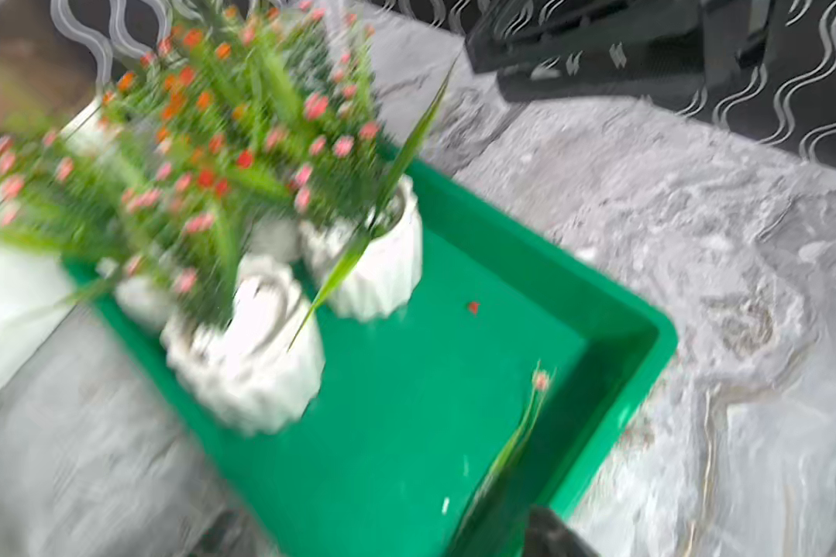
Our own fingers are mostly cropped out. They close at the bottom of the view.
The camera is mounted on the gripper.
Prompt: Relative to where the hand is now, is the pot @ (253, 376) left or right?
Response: left

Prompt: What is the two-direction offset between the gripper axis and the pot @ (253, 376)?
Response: 0.082 m to the left, 0.115 m down

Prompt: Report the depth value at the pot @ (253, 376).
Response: 0.310 m

